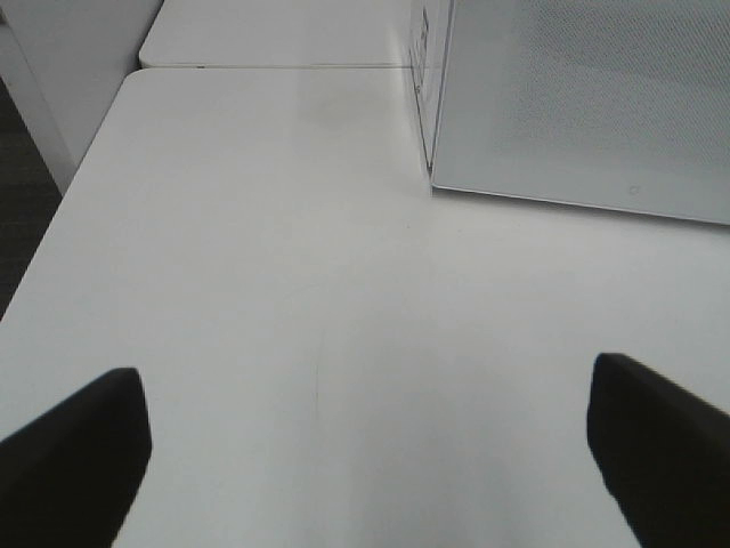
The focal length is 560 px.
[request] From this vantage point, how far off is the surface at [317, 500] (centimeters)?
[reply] 36.0 cm from the camera.
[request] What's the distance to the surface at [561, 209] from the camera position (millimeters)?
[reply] 546 mm.
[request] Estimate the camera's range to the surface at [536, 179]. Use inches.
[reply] Roughly 20.9 in from the viewpoint.
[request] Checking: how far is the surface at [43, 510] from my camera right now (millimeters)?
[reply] Maybe 85 mm.
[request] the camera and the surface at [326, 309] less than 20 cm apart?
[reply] no
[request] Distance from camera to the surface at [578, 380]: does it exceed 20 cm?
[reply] yes
